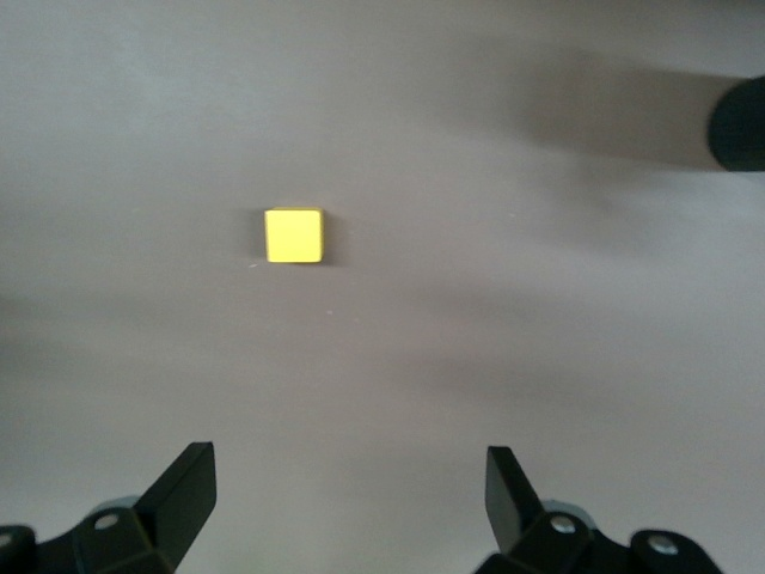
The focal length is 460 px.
Q: For the black cylinder to end up at the yellow block seen at <293, 227>, does it shift right or left?
A: left
Q: In this photo, which way must the yellow block seen at <293, 227> travel vertically to reach the black cylinder: up or down?
A: up
Q: Is the yellow block seen at <293, 227> narrow enough relative to a 90 mm gripper opening? Write 1 for yes and 0 for no.
A: 1
